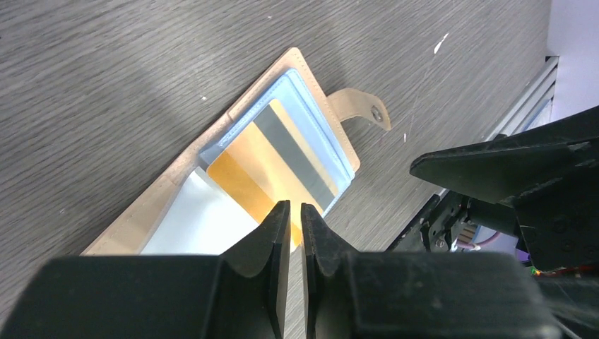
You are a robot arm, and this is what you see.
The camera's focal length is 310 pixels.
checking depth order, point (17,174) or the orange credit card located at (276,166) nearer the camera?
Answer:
Point (17,174), it seems.
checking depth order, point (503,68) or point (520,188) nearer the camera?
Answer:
Point (520,188), it seems.
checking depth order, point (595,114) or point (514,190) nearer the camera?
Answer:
Point (595,114), it seems.
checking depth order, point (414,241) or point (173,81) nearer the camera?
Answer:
Point (173,81), it seems.
